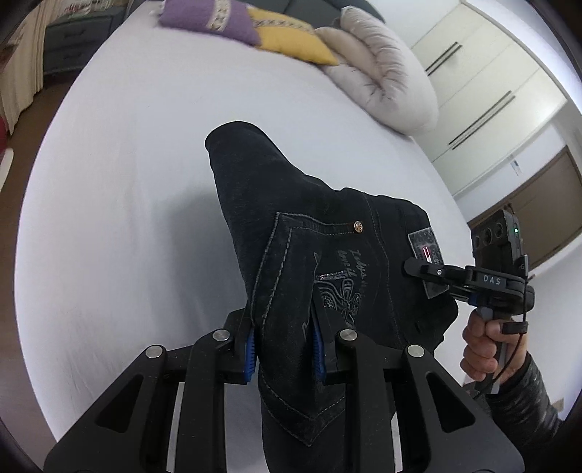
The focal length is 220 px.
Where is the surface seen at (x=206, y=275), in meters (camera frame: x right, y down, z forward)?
(-0.100, 0.045, 0.263)

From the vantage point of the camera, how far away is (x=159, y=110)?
326 millimetres

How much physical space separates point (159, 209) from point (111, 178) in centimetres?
9.2

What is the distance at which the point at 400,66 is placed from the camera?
71.4cm

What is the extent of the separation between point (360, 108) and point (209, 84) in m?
0.795

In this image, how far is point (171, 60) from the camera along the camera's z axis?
1.373 ft

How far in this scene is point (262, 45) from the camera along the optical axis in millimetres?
738

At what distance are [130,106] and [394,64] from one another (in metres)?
1.057

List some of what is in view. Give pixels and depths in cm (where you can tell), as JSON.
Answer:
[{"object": "white bed", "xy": [127, 181], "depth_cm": 24.7}, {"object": "dark blue denim pants", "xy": [312, 262]}, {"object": "white bedsheet", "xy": [120, 218], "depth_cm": 22.6}]

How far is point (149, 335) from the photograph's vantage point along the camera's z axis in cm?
19.4

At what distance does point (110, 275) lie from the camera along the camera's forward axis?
19.5 cm

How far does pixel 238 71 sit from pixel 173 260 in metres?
0.637

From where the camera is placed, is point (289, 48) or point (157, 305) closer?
point (157, 305)

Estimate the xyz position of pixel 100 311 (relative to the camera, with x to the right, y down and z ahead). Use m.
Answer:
(-0.205, 0.079, 0.173)

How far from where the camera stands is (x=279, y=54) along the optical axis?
2.720 ft

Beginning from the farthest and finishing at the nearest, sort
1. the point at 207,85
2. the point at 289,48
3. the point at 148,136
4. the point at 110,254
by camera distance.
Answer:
1. the point at 289,48
2. the point at 207,85
3. the point at 148,136
4. the point at 110,254

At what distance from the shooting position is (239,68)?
1.878ft

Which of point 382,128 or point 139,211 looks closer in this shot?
point 139,211
